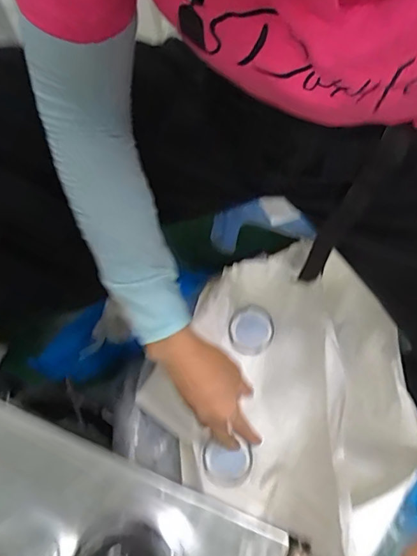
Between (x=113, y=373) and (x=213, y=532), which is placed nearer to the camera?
(x=213, y=532)

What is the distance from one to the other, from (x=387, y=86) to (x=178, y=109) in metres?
0.236

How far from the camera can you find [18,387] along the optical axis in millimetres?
628

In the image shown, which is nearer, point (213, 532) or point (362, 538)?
point (213, 532)

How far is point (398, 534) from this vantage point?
50.5 centimetres

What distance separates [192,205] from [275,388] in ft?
0.970

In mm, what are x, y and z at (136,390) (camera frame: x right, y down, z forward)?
(-94, 145, 581)

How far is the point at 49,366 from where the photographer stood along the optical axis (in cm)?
63.8

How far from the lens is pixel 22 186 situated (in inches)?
22.15

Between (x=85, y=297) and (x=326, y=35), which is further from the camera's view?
(x=85, y=297)

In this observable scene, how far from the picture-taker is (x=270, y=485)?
584 millimetres

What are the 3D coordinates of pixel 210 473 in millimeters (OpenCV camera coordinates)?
(2, 264, 605)

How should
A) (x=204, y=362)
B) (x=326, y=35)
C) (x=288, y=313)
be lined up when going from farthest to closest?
1. (x=288, y=313)
2. (x=204, y=362)
3. (x=326, y=35)

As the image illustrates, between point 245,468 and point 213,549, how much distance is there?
293 mm

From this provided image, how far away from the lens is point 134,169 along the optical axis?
0.380m

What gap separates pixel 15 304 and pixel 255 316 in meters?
0.342

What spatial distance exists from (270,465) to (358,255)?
29.8 centimetres

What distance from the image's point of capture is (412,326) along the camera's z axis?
472 millimetres

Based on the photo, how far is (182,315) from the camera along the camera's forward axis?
0.398 m

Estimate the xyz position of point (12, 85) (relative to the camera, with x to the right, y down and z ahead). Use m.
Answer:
(-0.223, -0.219, 0.521)

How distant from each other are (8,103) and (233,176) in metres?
0.270

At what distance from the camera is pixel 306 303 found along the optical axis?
65.3 centimetres

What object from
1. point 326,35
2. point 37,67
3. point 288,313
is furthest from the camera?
point 288,313
